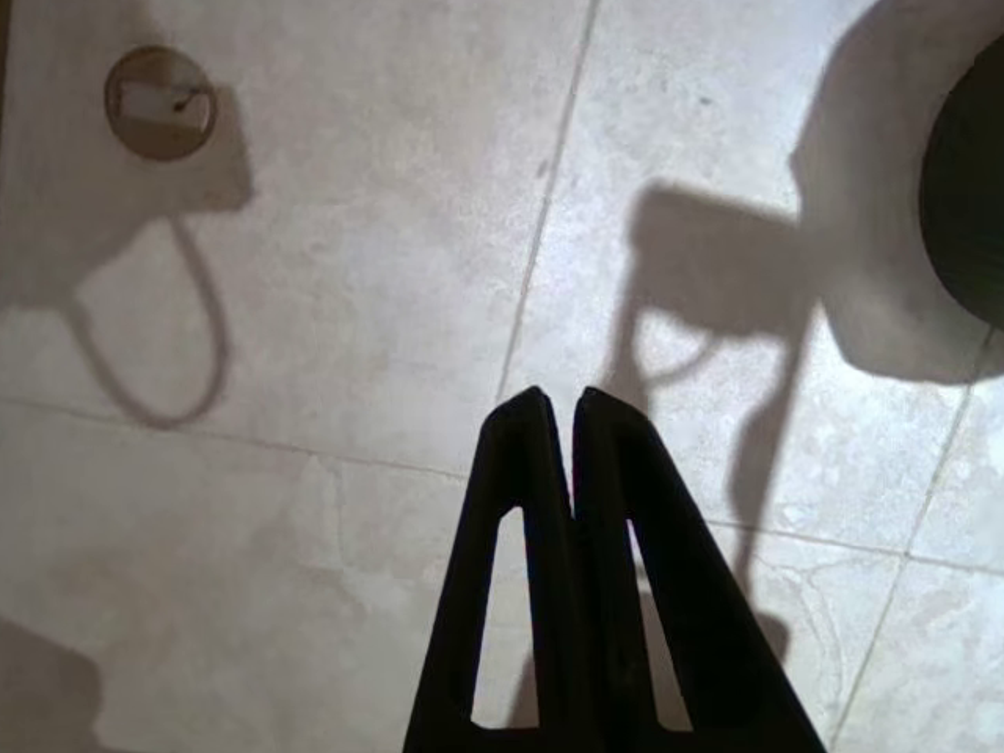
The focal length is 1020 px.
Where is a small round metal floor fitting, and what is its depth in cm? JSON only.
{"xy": [162, 102], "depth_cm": 55.6}
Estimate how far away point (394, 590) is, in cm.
66.9
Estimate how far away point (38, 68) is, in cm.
54.5
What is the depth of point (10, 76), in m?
0.544
